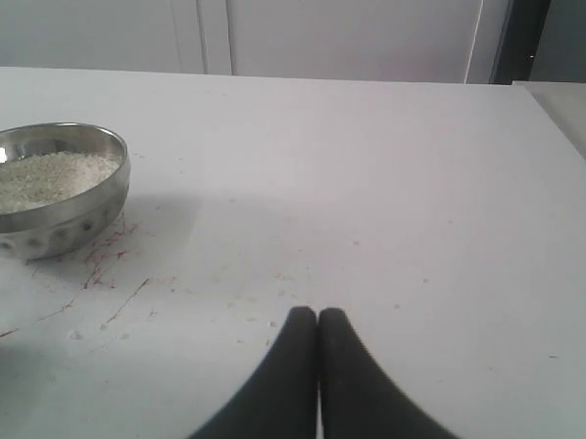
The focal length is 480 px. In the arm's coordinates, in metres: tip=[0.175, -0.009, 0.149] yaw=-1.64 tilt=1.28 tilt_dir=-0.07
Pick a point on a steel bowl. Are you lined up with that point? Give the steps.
Steel bowl: at (70, 211)
Spot straight below the gripper: below the image
Gap right in the image ≈ -0.172 m
Gap up in the image ≈ 0.207 m
Image right, in the arm's axes = (cos(yaw), sin(yaw)) = (cos(-1.64), sin(-1.64)) = (-0.069, -0.998)
Image up, in the arm's axes = (-sin(yaw), cos(yaw)) = (0.998, -0.069)
Move = gap right · image right + gap up · image up = -0.172 · (-0.069, -0.998) + 0.207 · (0.998, -0.069) = (0.218, 0.157) m
New position = tip + move = (0.175, -0.009) + (0.218, 0.157) = (0.393, 0.148) m
Length of the move = √(0.218² + 0.157²) = 0.269 m
Lined up (within 0.02 m)? 0.269 ≥ 0.02, so no
